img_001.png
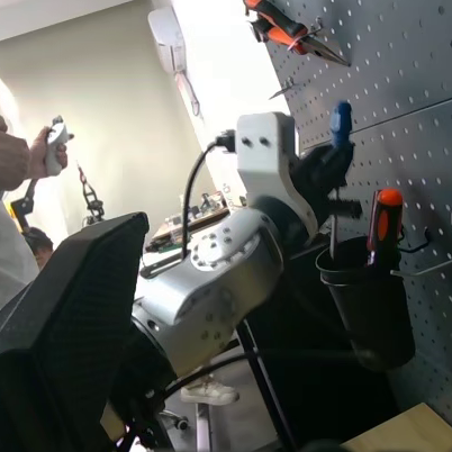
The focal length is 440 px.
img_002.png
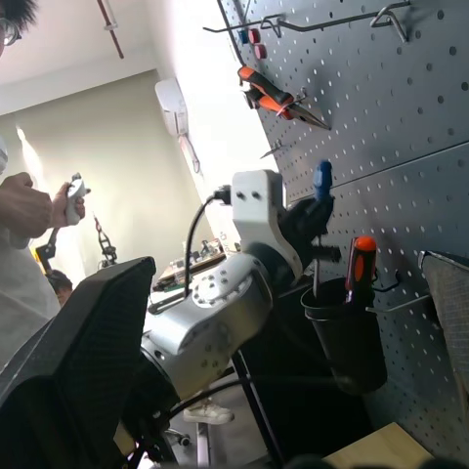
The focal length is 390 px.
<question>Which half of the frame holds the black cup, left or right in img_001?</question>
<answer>right</answer>
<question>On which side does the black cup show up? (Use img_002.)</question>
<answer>right</answer>
